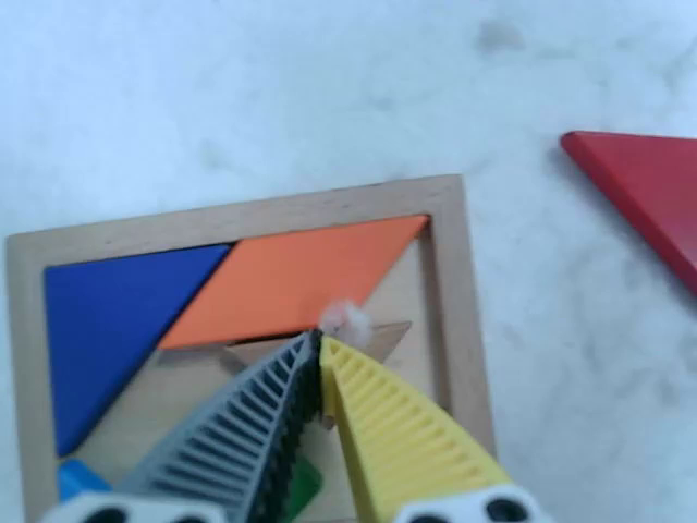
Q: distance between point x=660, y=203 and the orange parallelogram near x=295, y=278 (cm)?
Around 9.5 cm.

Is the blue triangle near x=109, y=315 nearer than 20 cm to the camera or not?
Yes.

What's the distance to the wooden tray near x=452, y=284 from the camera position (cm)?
Around 12.9 cm.

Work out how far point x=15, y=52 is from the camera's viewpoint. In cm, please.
Around 13.9 cm.

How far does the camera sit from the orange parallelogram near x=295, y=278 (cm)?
Around 12.5 cm.

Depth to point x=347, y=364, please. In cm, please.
Around 11.0 cm.

